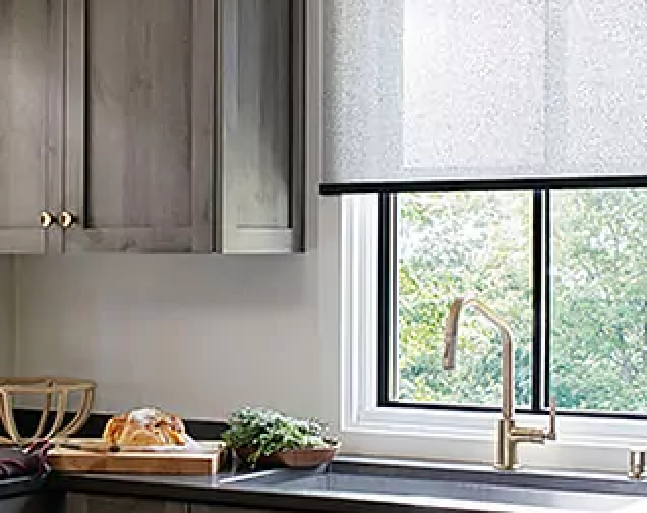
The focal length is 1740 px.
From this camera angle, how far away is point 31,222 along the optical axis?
4316 millimetres

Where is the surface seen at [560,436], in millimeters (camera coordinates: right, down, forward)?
(549, 418, 4075)

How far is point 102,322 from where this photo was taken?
4700 mm

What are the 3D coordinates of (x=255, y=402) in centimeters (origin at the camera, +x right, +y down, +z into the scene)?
(-17, 37, 445)

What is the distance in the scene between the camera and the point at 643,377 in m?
4.05

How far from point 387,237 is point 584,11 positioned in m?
0.78

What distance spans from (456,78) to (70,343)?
1363 millimetres

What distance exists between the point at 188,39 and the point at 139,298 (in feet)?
2.80

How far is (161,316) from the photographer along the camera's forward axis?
4.59 metres

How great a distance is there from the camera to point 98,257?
15.6ft

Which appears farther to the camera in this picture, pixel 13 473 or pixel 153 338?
pixel 153 338

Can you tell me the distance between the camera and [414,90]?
13.7ft

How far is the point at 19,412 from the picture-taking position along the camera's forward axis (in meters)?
4.83

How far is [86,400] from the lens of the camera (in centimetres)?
440

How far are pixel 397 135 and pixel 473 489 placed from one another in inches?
34.0

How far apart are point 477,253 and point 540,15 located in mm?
614

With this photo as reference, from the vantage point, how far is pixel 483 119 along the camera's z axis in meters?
4.08

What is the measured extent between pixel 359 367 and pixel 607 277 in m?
0.67

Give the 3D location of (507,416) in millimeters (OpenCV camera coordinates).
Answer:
(419, 364, 3997)
